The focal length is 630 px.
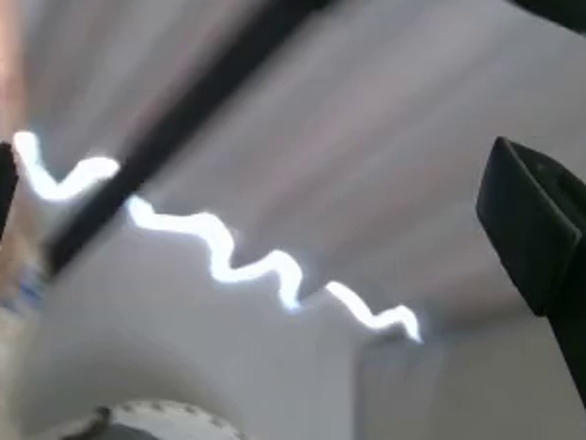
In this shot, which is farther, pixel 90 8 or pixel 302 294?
pixel 302 294

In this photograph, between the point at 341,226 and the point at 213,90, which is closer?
the point at 213,90

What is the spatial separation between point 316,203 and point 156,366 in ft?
1.529

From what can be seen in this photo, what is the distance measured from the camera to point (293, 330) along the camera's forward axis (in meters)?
1.524

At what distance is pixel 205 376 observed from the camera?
1342mm

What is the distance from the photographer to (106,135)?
1.139 meters

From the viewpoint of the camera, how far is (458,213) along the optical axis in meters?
1.306

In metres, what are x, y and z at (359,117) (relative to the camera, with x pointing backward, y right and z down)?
(-1.085, 0.110, -0.174)

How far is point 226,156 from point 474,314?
67.4 centimetres

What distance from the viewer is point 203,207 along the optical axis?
1.368 meters

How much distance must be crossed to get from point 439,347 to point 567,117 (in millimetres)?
641

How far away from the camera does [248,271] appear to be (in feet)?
4.916

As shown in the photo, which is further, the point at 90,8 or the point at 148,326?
the point at 148,326

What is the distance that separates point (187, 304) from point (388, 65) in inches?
26.95

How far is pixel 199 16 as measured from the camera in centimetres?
90.6

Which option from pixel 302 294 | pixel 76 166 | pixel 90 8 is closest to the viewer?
pixel 90 8

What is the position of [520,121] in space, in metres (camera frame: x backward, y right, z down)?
(-1.087, 0.370, -0.164)

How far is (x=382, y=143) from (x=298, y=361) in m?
0.609

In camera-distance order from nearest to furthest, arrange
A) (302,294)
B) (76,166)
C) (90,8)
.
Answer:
1. (90,8)
2. (76,166)
3. (302,294)

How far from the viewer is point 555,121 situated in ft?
3.546

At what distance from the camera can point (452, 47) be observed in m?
0.951

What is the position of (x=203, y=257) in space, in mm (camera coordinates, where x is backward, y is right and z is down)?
(-1430, -205, 86)

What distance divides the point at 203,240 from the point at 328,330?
0.397 meters
